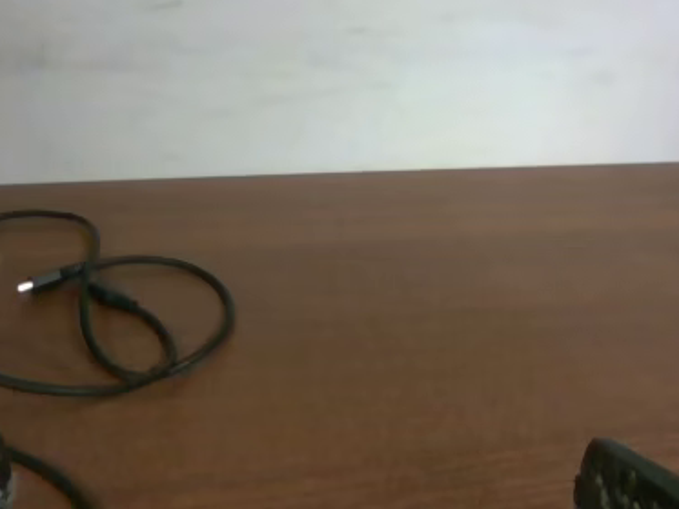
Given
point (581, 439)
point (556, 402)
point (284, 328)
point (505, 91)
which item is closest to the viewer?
point (581, 439)

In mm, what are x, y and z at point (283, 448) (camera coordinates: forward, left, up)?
(313, 30, -103)

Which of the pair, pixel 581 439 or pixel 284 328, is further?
pixel 284 328

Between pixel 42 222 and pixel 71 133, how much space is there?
106 millimetres

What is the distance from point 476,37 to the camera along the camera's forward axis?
0.589 meters

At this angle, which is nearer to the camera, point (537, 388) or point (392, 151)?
point (537, 388)

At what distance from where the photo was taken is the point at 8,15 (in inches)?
20.09

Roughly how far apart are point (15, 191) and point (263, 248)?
272 mm

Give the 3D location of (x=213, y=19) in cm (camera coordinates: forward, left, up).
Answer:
(54.2, 11.7, 21.8)

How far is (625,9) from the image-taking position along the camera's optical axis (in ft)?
1.969

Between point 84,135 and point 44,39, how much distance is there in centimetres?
9.4

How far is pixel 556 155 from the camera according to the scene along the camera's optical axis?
0.669 m

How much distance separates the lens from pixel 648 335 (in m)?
0.415

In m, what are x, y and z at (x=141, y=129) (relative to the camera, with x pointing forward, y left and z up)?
(0.580, 0.198, 0.124)

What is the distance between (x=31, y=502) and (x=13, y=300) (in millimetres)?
185

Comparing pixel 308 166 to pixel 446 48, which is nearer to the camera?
pixel 446 48

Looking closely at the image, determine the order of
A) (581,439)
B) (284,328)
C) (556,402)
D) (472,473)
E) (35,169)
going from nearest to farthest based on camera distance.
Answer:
1. (472,473)
2. (581,439)
3. (556,402)
4. (284,328)
5. (35,169)

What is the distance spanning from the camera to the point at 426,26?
576mm

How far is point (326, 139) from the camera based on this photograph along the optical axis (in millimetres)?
617

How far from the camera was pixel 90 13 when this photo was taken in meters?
0.522

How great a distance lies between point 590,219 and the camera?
1.852 feet

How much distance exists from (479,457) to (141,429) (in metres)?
0.183

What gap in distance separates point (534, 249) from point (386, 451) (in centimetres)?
26.5
